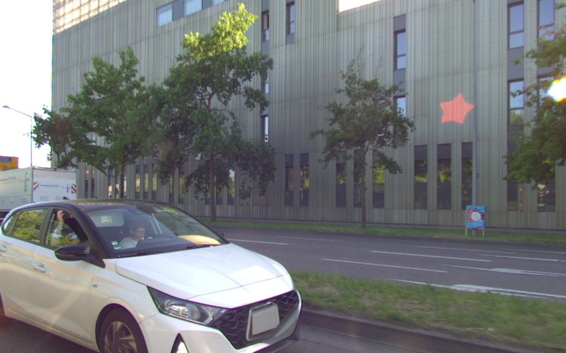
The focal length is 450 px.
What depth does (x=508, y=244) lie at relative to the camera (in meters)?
16.6

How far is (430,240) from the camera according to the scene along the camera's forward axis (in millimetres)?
18241

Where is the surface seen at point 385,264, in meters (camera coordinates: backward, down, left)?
(-9.84, 1.86, -2.18)

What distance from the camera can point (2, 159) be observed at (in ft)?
151

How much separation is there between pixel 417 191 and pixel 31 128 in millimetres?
32353

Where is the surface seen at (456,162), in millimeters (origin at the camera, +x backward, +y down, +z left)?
(-25861, -740, -9538)

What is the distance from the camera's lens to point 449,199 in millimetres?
25977

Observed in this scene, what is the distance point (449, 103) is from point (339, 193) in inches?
334

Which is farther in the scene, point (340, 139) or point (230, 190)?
point (230, 190)

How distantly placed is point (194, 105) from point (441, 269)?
63.0 ft

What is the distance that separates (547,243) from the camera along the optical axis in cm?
1613

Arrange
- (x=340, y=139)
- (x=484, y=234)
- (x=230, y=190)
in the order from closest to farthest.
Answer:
1. (x=484, y=234)
2. (x=340, y=139)
3. (x=230, y=190)

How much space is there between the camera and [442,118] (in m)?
26.4

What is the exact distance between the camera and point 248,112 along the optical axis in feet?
114

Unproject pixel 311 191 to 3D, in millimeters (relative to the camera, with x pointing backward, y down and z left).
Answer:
(-31289, 991, -1924)

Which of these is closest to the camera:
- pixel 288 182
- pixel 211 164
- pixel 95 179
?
pixel 211 164

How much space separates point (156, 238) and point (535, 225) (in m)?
23.4

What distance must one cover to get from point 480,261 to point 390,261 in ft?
7.73

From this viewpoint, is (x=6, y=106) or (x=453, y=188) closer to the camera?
(x=453, y=188)

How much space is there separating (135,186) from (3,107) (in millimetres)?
14141

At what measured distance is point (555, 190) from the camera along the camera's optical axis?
23.2 meters

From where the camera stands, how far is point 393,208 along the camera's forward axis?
91.1 ft

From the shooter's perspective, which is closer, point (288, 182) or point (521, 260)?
point (521, 260)
